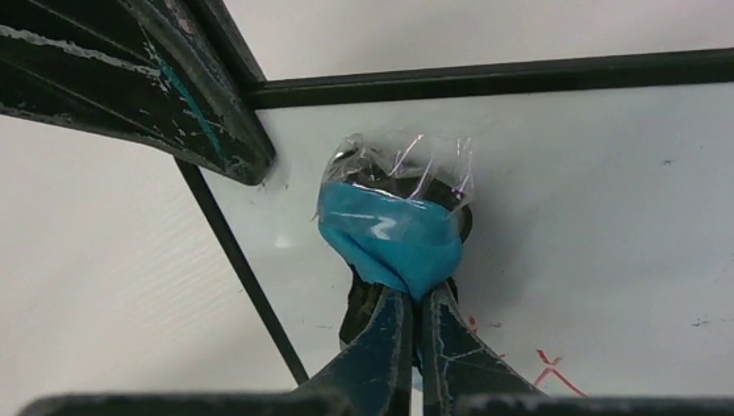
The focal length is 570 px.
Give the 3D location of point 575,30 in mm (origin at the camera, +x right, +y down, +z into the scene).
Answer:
(122, -104, 324)

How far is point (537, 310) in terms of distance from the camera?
0.512 ft

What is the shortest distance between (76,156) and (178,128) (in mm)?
293

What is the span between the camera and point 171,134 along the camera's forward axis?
0.462 ft

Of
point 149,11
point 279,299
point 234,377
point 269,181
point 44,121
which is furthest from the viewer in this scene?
point 234,377

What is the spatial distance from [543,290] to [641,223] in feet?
0.106

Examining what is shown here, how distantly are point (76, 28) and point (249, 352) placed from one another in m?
0.230

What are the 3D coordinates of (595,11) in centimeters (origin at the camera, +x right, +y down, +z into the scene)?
(13.4, -11.6, 32.5)

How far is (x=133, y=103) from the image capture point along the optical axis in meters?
0.135

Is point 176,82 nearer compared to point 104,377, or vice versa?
point 176,82

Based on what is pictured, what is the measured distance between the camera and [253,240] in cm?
18.2

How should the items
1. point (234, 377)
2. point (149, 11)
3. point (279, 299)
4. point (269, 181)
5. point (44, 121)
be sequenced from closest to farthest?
point (149, 11) → point (44, 121) → point (269, 181) → point (279, 299) → point (234, 377)

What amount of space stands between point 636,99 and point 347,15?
0.922ft

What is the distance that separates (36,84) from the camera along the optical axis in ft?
0.440

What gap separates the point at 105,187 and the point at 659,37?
0.349 m

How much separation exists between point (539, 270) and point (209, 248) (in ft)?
0.793

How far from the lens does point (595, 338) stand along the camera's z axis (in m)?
0.159

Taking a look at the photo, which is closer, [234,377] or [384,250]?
[384,250]

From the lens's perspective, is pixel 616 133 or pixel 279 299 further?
pixel 279 299

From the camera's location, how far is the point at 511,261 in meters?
0.146

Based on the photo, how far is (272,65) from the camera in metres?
0.373

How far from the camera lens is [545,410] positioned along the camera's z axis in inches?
1.30

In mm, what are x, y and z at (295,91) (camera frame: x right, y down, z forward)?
(-16, -27, 137)
